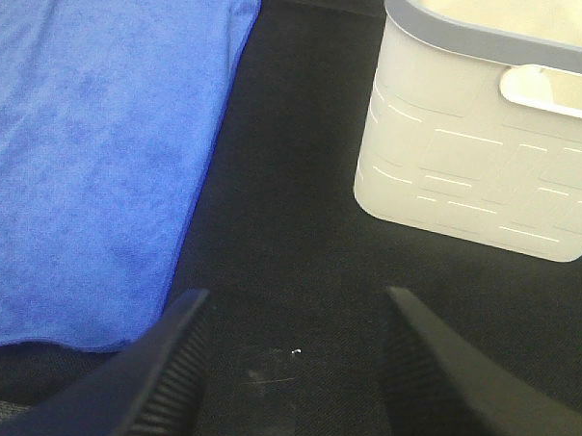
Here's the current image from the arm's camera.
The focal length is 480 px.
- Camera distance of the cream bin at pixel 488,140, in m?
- About 0.342 m
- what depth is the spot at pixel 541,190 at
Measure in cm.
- About 37.0 cm
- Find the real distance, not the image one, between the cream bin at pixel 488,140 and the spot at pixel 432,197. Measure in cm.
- About 7.8 cm
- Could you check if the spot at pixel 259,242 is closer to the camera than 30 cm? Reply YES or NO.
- NO
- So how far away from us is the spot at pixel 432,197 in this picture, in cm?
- About 40.6 cm
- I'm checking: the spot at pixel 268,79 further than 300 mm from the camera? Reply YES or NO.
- YES
